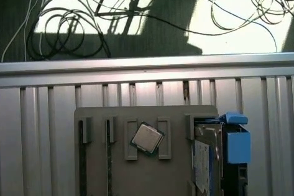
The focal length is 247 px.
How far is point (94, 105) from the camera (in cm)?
36.1
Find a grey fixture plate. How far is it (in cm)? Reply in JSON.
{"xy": [147, 185], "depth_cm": 35.2}
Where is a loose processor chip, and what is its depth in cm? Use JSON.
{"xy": [147, 139], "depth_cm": 34.3}
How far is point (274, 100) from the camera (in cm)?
37.4
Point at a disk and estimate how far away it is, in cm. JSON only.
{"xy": [205, 167], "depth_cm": 26.7}
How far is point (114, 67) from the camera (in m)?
0.364
